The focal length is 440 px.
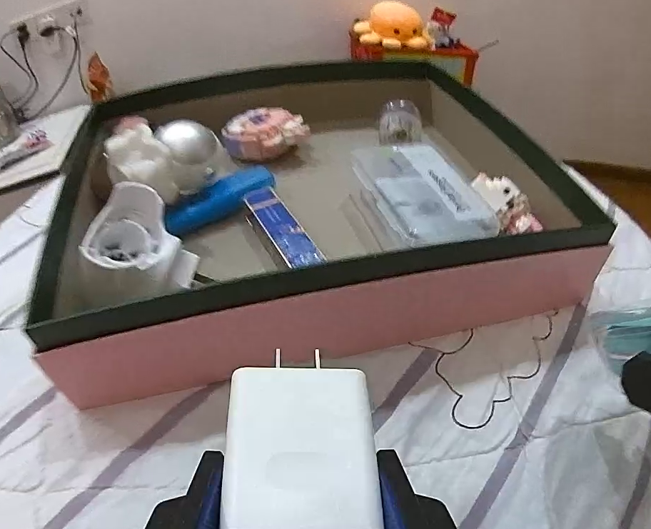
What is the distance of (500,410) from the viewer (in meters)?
0.182

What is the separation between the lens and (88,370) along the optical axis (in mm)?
160

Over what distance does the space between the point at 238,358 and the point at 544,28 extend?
1668 millimetres

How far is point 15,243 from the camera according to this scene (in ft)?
0.870

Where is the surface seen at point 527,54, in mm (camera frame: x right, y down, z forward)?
(730, -796, 1358)

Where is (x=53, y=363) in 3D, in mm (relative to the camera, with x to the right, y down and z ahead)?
(-111, 36, 152)

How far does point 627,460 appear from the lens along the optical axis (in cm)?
15.9

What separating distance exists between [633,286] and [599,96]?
5.774 feet

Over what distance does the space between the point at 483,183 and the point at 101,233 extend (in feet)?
0.680

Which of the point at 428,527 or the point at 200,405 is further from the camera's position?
the point at 200,405

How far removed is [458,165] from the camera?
12.80 inches

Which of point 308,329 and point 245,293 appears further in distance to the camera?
point 308,329

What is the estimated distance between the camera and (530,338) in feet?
0.692

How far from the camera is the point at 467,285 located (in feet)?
0.620

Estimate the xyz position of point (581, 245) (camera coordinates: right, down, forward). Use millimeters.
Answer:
(127, -15, 194)

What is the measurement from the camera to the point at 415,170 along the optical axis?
0.253 metres

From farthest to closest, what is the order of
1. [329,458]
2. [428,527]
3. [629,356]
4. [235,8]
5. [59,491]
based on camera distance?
1. [235,8]
2. [59,491]
3. [629,356]
4. [329,458]
5. [428,527]

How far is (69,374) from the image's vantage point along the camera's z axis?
0.158m

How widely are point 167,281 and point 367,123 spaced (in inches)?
9.54

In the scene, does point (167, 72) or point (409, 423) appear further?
point (167, 72)

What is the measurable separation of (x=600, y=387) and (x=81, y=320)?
0.241 meters

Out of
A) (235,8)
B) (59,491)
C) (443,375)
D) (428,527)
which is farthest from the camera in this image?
(235,8)

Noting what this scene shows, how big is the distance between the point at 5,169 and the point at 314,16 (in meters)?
0.955
